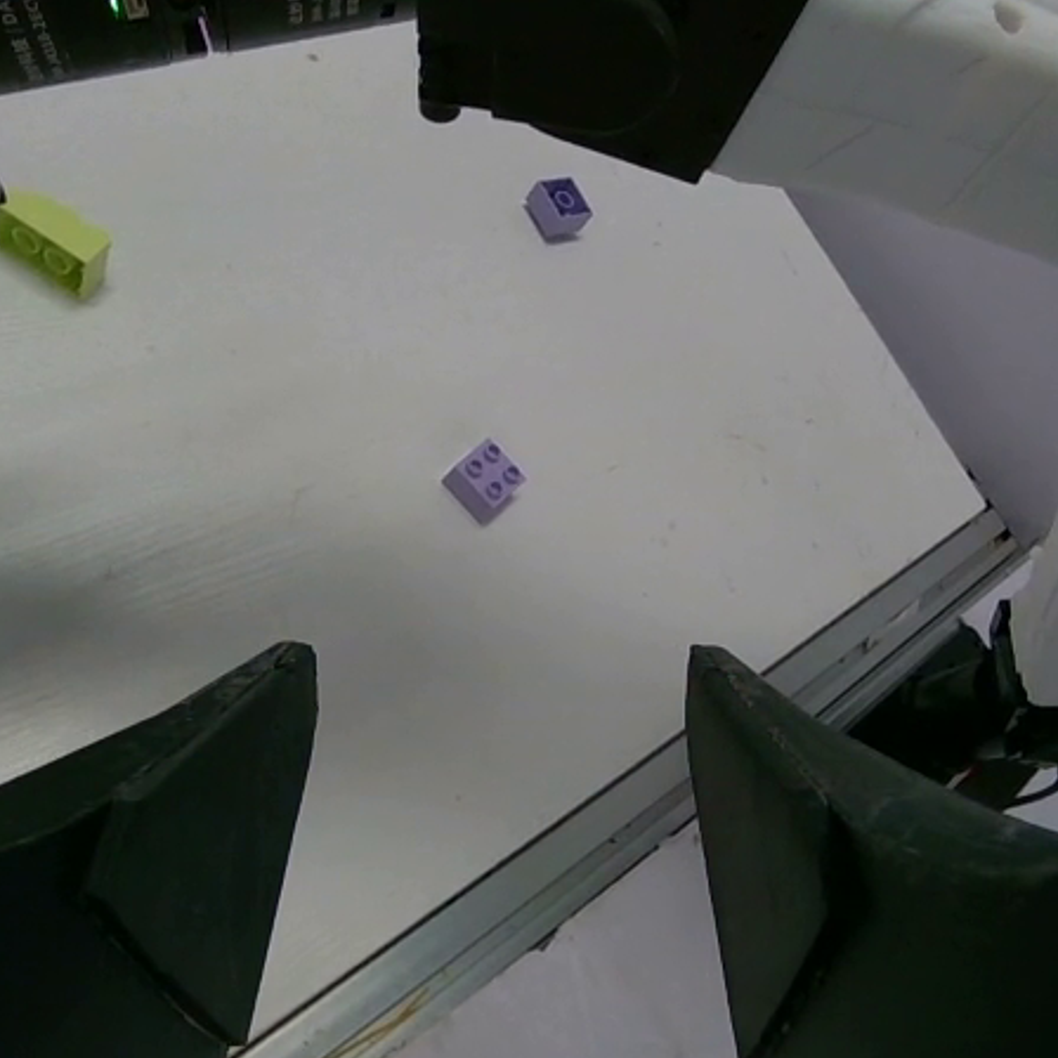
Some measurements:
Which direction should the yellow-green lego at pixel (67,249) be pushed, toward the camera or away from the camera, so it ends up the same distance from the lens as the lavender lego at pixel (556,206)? Away from the camera.
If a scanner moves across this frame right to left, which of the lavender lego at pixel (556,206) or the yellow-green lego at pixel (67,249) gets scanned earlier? The lavender lego.
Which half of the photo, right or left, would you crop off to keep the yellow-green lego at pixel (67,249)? Right.
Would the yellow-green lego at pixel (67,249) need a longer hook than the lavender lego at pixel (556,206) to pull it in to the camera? No.
